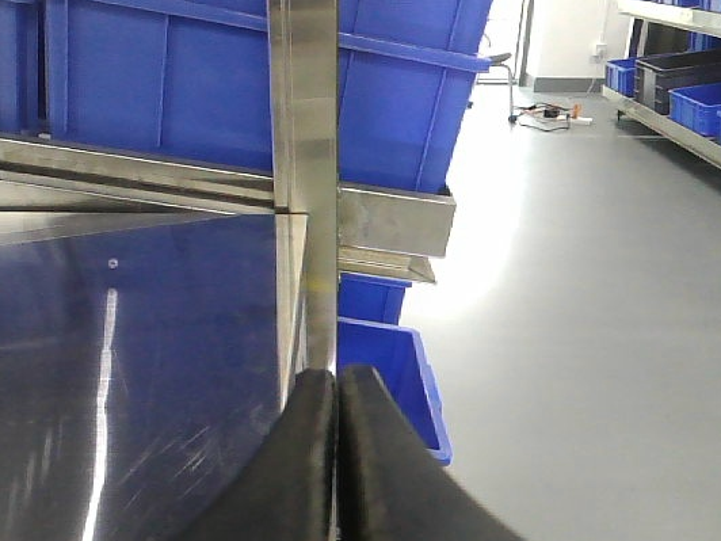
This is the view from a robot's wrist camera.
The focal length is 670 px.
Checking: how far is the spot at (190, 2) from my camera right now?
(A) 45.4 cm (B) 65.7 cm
B
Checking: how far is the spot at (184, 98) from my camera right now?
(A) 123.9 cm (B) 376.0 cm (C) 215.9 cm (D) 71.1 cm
D
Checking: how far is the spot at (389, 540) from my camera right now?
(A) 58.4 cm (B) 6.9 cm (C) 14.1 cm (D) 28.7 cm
B
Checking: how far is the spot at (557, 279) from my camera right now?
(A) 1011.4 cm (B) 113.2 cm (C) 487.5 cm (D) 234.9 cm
D
